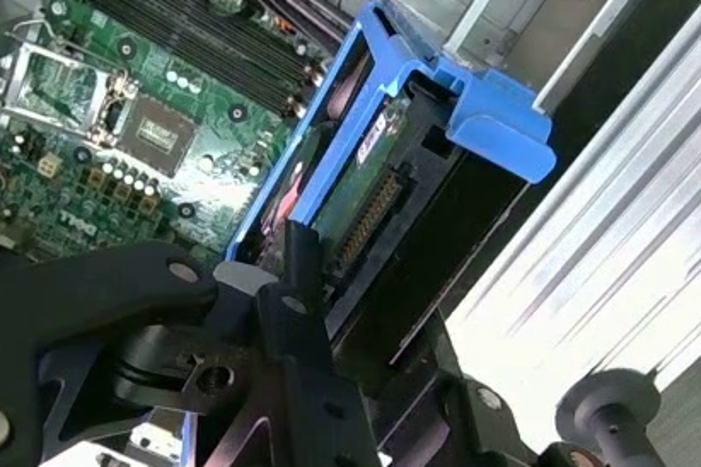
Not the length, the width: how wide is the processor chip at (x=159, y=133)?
about 1.6 inches
